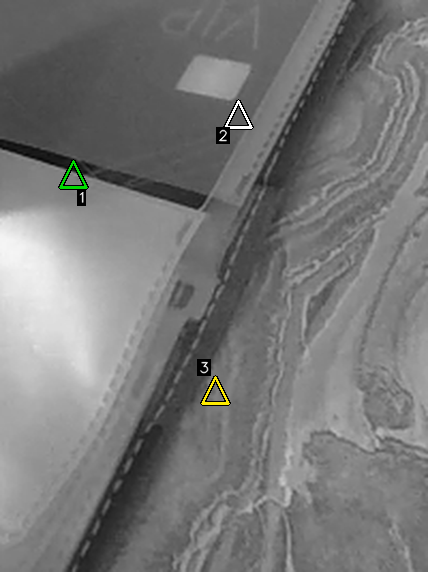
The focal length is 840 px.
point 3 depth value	5in
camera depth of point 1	5in
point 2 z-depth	5in
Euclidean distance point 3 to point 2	2in
